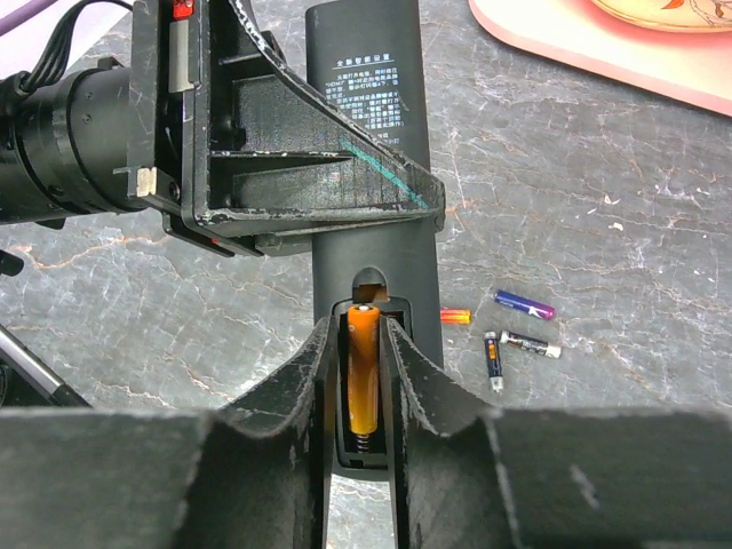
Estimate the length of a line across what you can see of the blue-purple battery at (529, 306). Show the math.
Actual size ≈ 4.3 cm
Edges: (496, 295), (553, 315)
Size in pixels = √((553 - 496)² + (315 - 295)²) = 60 px
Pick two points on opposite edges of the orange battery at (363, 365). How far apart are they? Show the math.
Actual size ≈ 4.6 cm
Edges: (363, 304), (363, 439)
Size in pixels = 439 - 304 = 135 px
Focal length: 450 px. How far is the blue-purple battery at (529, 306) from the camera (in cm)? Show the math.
Depth = focal length · actual size / size in pixels = 450 · 4.3 / 60 = 32.2 cm
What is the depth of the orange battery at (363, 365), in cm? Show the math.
Depth = focal length · actual size / size in pixels = 450 · 4.6 / 135 = 15.3 cm
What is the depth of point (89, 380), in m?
0.365
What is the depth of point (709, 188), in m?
0.361
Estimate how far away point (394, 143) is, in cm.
16.3
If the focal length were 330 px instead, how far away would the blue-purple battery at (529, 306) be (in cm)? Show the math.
Depth = focal length · actual size / size in pixels = 330 · 4.3 / 60 = 23.6 cm
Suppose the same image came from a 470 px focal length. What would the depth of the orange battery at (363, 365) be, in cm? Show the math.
Depth = focal length · actual size / size in pixels = 470 · 4.6 / 135 = 16.0 cm
